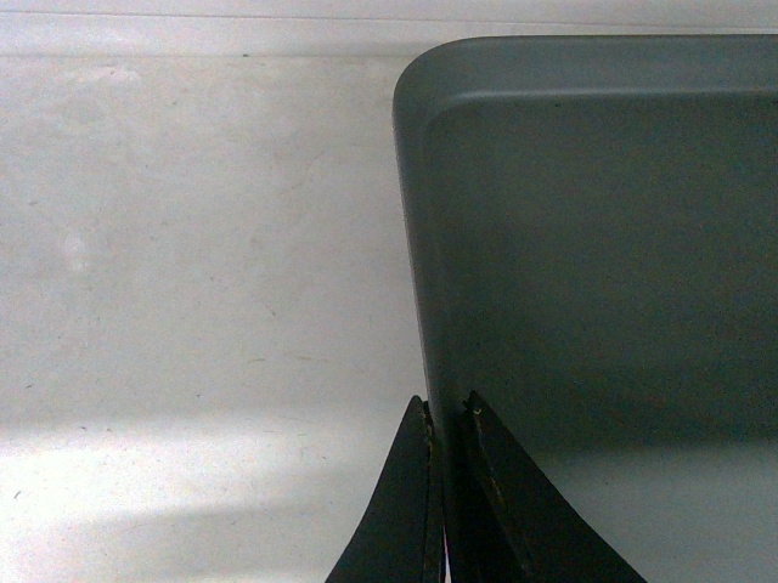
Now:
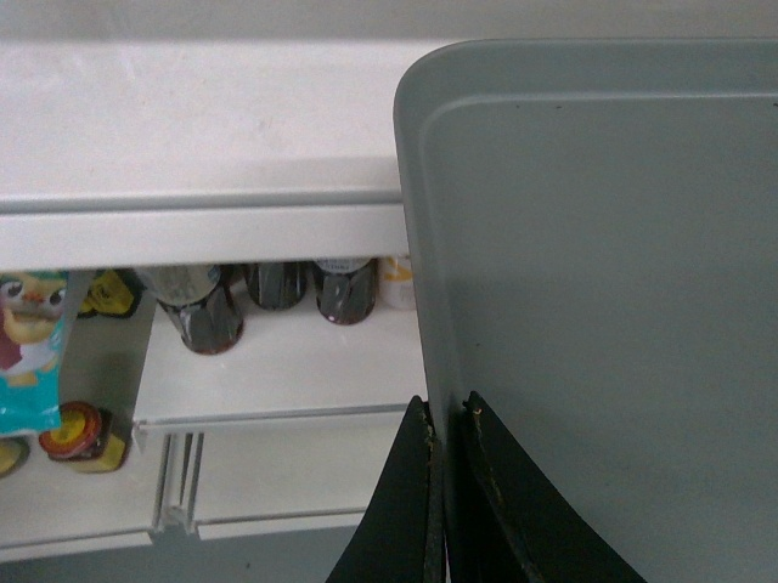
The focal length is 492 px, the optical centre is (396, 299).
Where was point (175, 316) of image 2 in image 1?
out of view
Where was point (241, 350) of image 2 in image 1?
out of view
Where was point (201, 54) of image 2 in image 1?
[42, 452]
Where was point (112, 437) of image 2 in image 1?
out of view
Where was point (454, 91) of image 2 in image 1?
moved
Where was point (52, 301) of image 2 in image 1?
out of view
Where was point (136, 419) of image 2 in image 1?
out of view
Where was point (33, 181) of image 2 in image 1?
out of view
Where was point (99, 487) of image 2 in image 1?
out of view
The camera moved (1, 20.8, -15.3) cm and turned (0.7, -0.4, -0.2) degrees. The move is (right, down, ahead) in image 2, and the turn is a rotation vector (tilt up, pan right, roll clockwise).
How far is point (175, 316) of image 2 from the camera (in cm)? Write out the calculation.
In image 1: out of view, so can't triangulate
Depth by eye ≈ 46.1 cm
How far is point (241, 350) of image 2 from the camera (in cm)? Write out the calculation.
In image 1: out of view, so can't triangulate
Depth by eye ≈ 52.9 cm
